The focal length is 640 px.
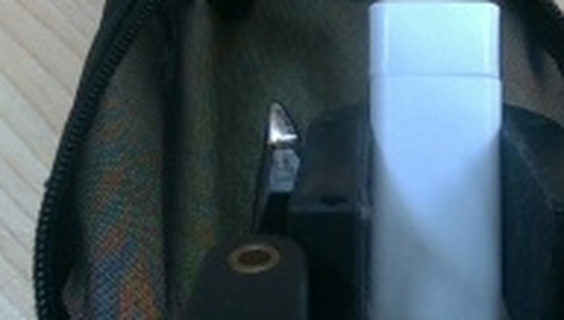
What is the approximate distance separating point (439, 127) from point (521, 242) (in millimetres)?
21

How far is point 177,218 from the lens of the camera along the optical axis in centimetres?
17.0

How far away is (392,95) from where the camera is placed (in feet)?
0.31

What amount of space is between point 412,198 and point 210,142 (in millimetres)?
94

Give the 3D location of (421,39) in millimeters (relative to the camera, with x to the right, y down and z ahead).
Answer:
(22, -19, 98)

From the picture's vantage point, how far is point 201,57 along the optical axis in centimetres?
18.6

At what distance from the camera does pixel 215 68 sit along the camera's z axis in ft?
0.61

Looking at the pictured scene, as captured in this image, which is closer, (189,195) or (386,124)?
(386,124)

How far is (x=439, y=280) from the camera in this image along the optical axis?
0.296ft

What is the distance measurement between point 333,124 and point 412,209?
19 mm

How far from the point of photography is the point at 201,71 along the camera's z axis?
0.605 feet

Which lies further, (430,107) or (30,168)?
(30,168)

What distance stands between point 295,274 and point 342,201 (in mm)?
12

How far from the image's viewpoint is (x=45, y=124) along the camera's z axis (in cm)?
18.2

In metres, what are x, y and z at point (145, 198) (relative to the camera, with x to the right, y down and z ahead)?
(-0.033, 0.009, 0.166)

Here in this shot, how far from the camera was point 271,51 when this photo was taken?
18.9cm

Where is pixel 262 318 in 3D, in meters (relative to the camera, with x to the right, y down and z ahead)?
(-0.002, 0.016, 0.065)

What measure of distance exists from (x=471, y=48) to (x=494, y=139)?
0.01 m

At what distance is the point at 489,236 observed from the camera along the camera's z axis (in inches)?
3.56

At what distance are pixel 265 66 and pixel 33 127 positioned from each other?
0.07 meters
